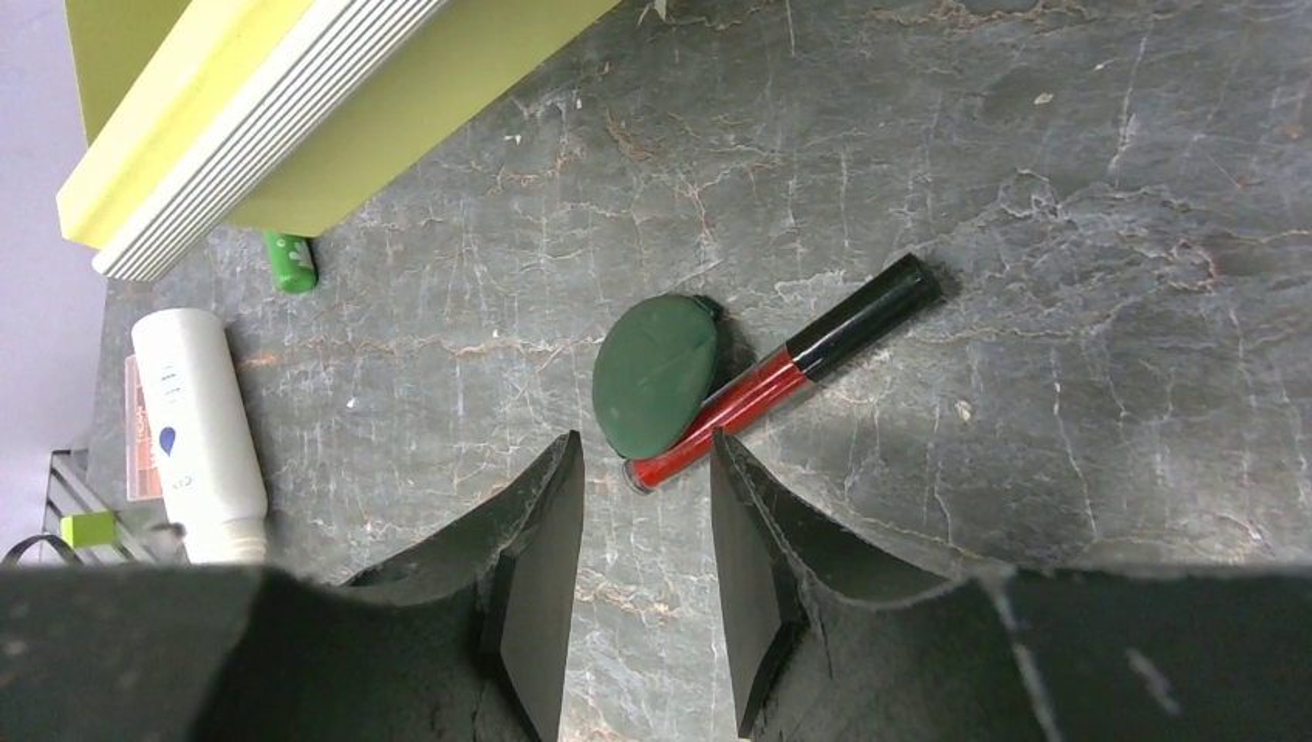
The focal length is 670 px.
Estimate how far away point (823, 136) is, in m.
0.184
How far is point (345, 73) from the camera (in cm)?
10.5
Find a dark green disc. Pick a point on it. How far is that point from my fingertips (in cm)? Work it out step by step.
Where the fingertips would meet: at (645, 448), depth ≈ 15.0 cm
Dark green disc: at (653, 370), depth ≈ 20.0 cm
Forward = object depth − fingertip depth = 20.0 − 15.0 = 5.0 cm
Right of the fingertips ≈ 0.2 cm
Down from the fingertips ≈ -1.8 cm
Straight-line distance = √(forward² + right² + down²) = √(5.0² + 0.2² + (-1.8)²) = 5.3 cm
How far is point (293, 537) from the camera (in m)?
0.345
